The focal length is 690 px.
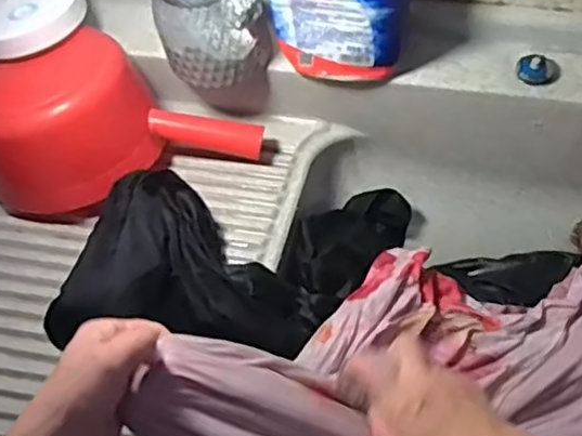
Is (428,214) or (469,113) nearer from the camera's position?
(469,113)

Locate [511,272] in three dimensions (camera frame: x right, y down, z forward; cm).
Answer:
(23.7, 5.8, 71.2)

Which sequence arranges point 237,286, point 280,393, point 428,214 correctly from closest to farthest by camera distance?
point 280,393 < point 237,286 < point 428,214

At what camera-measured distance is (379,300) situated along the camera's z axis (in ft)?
2.092

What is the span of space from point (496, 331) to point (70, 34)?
1.652 feet

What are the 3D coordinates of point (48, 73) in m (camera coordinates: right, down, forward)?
(-0.219, -0.132, 0.677)

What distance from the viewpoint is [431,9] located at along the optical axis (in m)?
0.702

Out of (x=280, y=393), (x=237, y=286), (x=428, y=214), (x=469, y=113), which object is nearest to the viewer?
(x=280, y=393)

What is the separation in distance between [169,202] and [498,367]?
0.332m

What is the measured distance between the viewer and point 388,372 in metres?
0.543

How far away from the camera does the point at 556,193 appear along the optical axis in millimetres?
751

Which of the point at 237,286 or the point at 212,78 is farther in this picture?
the point at 212,78

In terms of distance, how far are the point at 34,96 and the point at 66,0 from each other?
0.121 m

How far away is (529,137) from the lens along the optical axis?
70.1 cm

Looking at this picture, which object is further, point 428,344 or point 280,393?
point 428,344

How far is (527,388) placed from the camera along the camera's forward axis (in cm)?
58.3

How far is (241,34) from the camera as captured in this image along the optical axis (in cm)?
67.4

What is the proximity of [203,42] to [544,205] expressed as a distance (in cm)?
41.6

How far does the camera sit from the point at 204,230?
643 mm

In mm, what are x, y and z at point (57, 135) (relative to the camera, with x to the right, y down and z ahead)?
(-203, -72, 649)

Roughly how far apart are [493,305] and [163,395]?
13.62 inches

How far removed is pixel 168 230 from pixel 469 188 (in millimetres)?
362

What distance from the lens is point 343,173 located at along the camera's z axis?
0.788m
